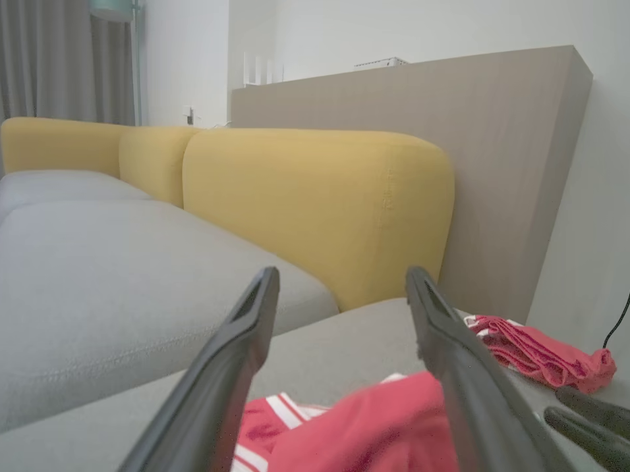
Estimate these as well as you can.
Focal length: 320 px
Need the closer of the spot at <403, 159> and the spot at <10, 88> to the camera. spot at <403, 159>
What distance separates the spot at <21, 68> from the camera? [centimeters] 263.3
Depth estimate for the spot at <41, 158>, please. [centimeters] 213.4
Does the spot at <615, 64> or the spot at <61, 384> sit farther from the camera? spot at <615, 64>
